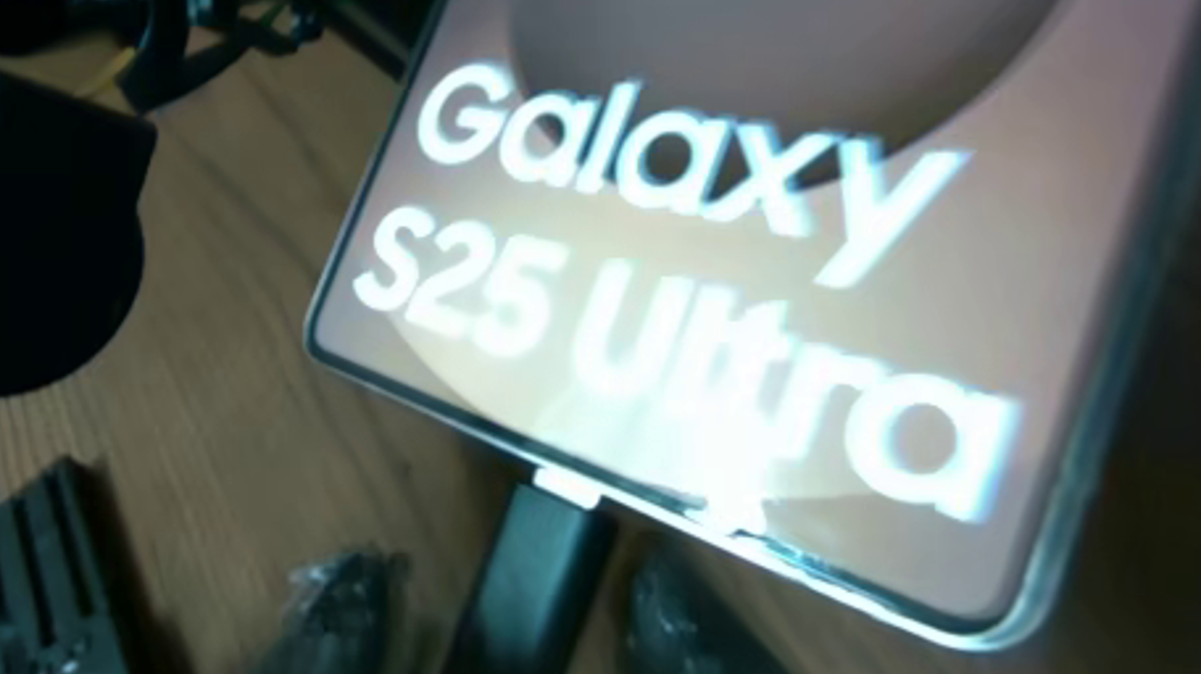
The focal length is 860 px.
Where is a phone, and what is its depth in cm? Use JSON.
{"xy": [765, 209], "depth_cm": 7.6}
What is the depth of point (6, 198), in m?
0.16
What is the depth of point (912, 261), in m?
0.07
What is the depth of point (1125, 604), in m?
0.26
